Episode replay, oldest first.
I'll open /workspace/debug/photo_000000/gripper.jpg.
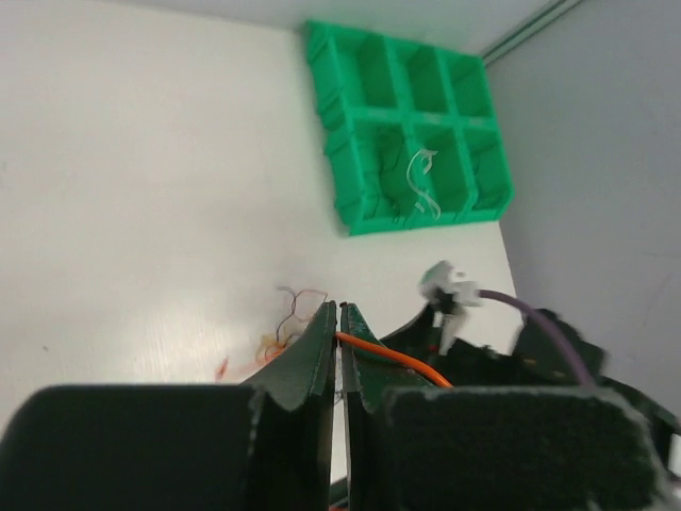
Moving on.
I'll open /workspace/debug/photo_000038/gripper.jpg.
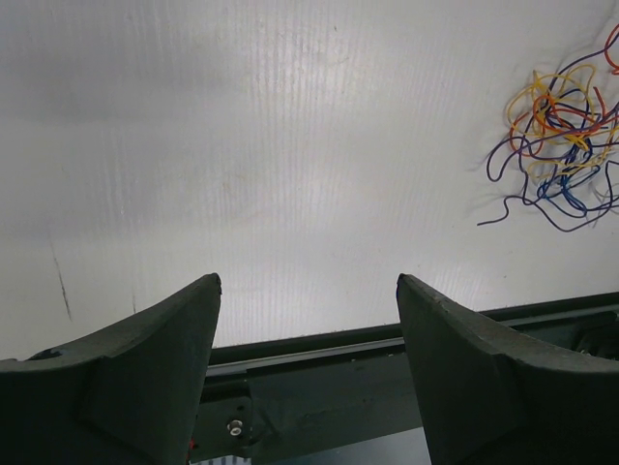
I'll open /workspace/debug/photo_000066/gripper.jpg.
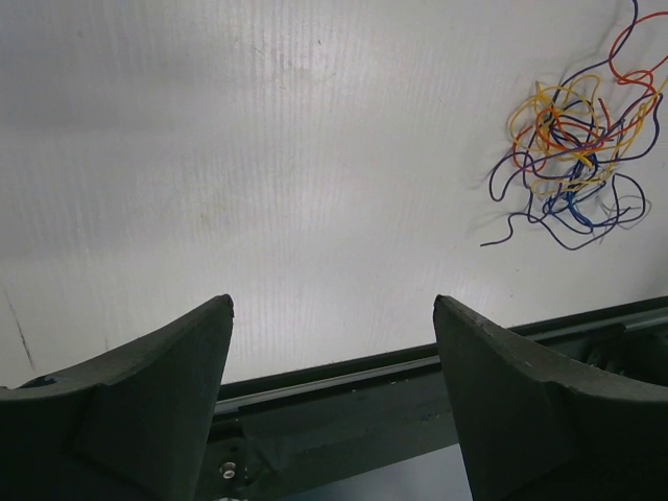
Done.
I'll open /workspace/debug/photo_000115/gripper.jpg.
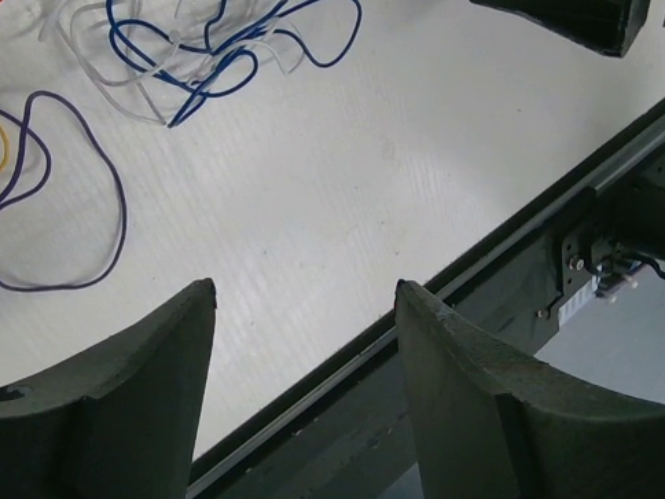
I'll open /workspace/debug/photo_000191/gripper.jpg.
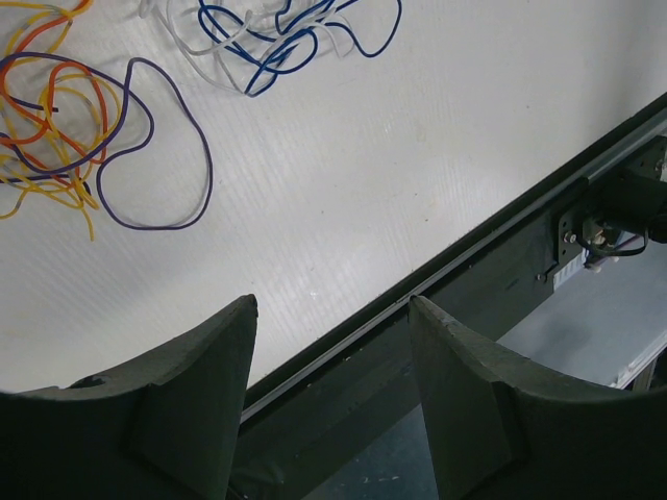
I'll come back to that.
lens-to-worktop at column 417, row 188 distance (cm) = 32.3
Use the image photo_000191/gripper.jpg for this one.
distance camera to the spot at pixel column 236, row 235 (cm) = 26.0
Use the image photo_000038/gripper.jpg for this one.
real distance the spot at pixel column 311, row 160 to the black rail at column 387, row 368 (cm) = 23.5
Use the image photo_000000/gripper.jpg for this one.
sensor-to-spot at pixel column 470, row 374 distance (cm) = 38.3
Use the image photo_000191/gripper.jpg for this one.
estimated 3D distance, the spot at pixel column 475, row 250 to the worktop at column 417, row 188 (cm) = 11.4
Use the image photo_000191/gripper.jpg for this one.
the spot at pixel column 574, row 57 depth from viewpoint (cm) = 35.8
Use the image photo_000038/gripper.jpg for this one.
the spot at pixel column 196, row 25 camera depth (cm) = 19.8
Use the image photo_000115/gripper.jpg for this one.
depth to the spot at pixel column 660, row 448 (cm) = 4.4
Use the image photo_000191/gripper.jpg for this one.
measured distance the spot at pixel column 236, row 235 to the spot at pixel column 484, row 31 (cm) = 23.1
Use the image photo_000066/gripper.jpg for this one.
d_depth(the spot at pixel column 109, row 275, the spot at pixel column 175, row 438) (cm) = 13.3
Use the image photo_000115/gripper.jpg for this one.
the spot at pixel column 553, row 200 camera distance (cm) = 45.2
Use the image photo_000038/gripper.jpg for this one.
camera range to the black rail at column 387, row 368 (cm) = 38.1
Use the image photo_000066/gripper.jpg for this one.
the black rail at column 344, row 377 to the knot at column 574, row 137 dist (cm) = 26.5
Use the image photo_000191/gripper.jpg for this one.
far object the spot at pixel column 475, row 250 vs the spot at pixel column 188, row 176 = spot at pixel column 475, row 250
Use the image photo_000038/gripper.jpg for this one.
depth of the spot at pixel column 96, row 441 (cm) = 6.8
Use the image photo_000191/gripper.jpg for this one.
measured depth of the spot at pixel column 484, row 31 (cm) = 29.6
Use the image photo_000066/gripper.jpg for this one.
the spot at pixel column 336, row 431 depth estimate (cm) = 38.0
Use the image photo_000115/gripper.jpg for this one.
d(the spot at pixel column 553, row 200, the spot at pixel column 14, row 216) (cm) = 39.4
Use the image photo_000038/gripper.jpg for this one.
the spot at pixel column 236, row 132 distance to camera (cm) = 23.0
